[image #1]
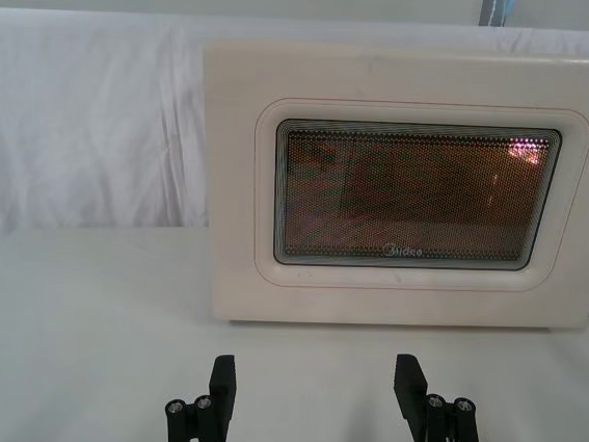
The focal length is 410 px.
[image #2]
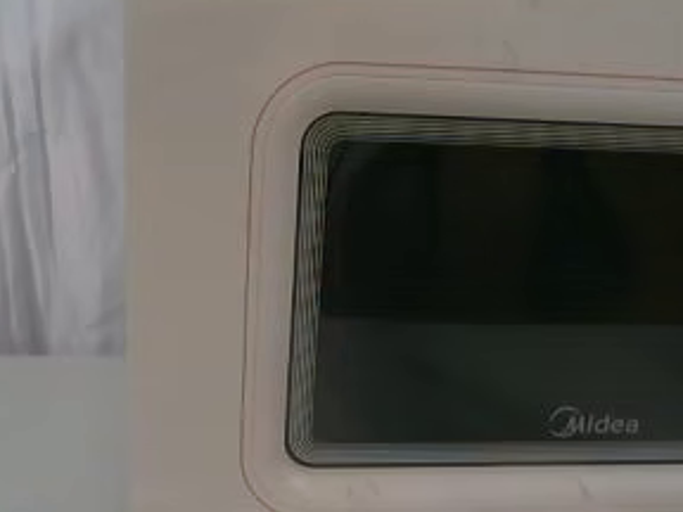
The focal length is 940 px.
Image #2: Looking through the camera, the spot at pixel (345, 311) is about 30.9 centimeters away.
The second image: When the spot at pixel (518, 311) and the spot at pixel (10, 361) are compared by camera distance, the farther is the spot at pixel (10, 361).
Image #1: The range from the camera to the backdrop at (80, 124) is 61.8 centimeters.
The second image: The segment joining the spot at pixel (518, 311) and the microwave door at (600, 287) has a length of 3.0 centimeters.
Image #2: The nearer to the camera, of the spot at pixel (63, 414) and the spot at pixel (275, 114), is the spot at pixel (275, 114).
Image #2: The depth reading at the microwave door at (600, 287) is 32.1 centimeters.
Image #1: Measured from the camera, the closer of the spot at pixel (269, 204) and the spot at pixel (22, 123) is the spot at pixel (269, 204).
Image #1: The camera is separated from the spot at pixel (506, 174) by 34.4 centimeters.
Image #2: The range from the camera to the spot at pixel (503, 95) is 28.7 centimeters.
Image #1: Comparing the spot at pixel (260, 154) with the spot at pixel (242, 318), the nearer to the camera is the spot at pixel (260, 154).
